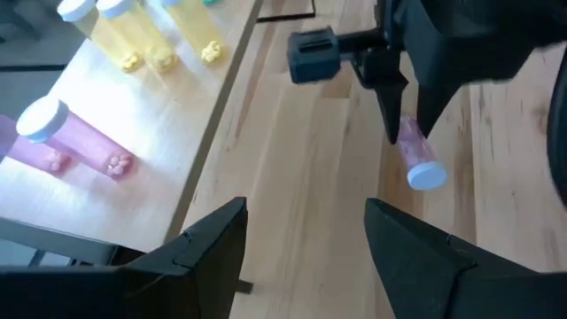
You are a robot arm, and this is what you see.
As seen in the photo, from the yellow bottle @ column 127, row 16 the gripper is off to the right.
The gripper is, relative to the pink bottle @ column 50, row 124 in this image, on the right.
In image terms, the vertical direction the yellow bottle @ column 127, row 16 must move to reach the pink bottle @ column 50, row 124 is down.
